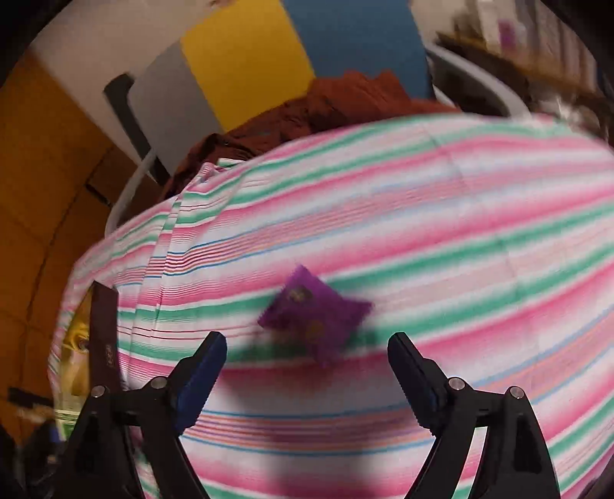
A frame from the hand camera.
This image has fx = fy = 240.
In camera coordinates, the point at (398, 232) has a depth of 18.0 cm.
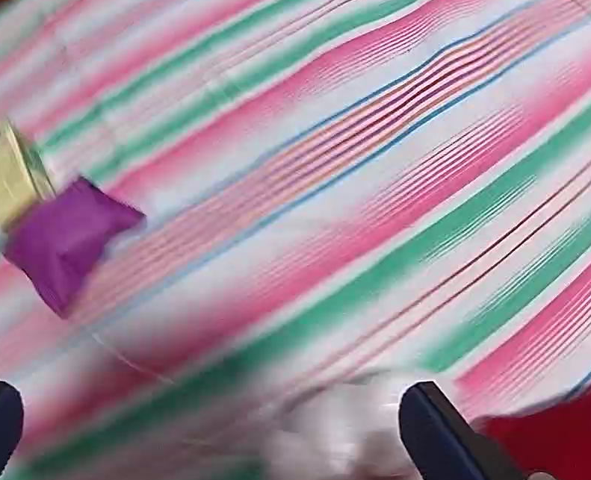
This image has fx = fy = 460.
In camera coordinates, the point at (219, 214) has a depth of 22.1 cm.
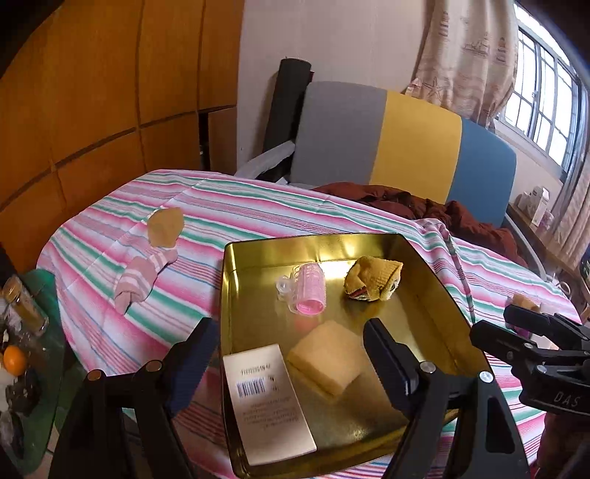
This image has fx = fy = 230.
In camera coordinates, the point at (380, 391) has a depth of 19.8 cm.
